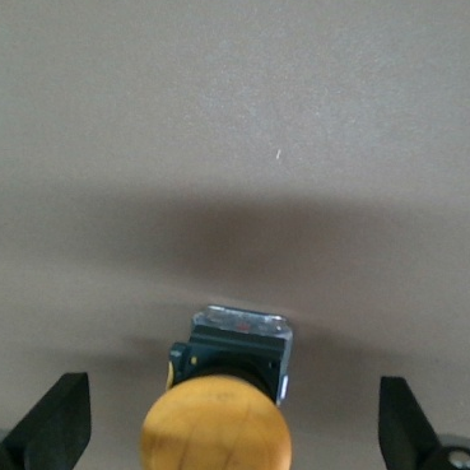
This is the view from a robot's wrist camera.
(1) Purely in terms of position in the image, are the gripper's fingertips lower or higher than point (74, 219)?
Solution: Lower.
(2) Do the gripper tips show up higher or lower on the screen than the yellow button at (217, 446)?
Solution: Higher.
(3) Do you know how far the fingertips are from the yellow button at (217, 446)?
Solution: ~4 cm.
